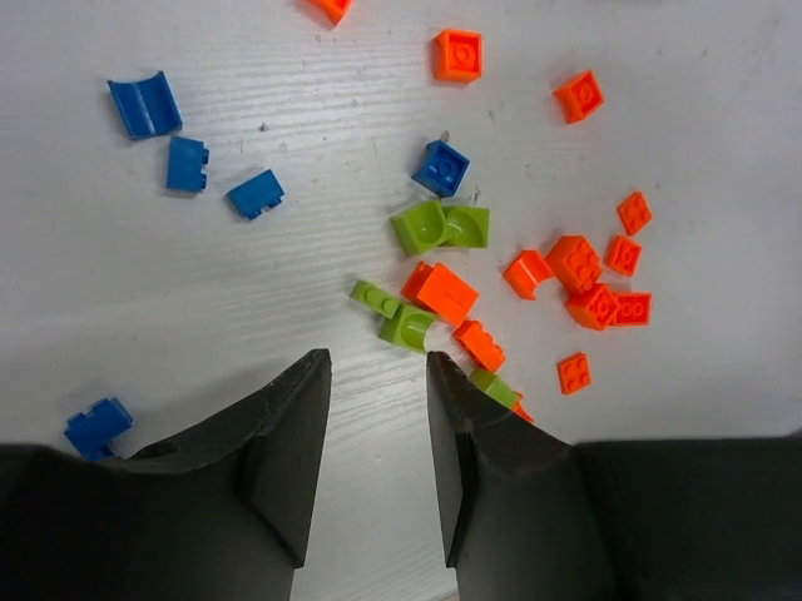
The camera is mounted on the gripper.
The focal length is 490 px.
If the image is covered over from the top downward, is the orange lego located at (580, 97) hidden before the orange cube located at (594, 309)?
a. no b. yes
b

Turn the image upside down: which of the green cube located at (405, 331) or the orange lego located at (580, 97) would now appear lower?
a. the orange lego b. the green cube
a

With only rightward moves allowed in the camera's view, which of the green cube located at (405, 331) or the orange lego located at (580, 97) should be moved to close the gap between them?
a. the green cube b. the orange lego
a

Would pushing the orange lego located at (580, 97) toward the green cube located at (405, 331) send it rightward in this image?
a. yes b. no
b

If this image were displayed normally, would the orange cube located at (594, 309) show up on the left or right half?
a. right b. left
a

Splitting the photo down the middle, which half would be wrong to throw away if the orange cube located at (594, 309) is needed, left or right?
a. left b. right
b

